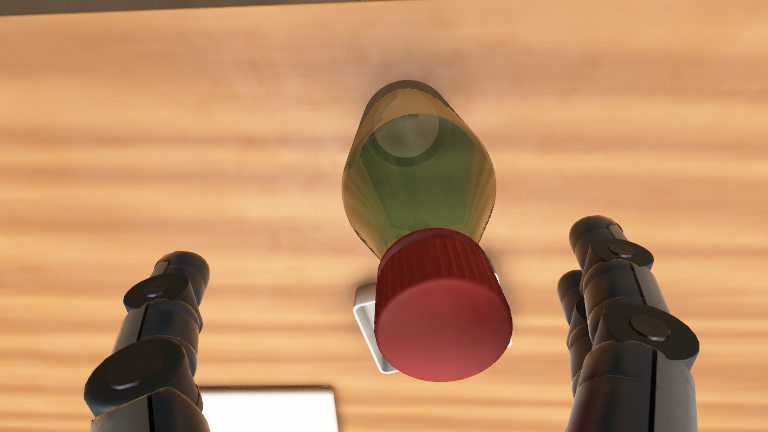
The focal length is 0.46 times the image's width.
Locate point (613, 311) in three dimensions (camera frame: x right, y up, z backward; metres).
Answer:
(0.044, -0.018, -0.070)

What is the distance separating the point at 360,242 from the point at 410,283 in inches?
9.90

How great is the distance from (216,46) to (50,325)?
345 millimetres

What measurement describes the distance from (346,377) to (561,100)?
0.343m

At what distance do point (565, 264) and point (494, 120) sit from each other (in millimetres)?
154

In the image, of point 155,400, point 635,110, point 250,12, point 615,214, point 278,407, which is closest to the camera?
point 155,400

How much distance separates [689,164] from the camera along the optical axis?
0.961 ft

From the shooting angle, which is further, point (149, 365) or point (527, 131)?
point (527, 131)

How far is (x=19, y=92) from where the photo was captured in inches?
10.89

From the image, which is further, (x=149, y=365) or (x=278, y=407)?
(x=278, y=407)

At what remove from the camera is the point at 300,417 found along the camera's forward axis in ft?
1.359

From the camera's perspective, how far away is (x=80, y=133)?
29.0cm

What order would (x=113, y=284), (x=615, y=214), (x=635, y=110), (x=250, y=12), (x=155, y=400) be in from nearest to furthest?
1. (x=155, y=400)
2. (x=250, y=12)
3. (x=635, y=110)
4. (x=615, y=214)
5. (x=113, y=284)

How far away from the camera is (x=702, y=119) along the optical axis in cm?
27.8

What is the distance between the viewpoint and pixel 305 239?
32.9 cm

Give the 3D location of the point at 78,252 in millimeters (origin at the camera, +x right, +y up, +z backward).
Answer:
(-282, -34, -338)

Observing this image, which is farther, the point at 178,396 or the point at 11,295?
the point at 11,295

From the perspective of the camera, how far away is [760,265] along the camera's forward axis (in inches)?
13.13

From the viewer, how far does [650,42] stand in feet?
0.837

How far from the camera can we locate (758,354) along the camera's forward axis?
0.381 m

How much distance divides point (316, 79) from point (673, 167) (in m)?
0.290

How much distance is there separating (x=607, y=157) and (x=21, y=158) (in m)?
0.474

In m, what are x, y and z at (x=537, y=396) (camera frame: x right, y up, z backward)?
(0.173, -0.204, -0.414)
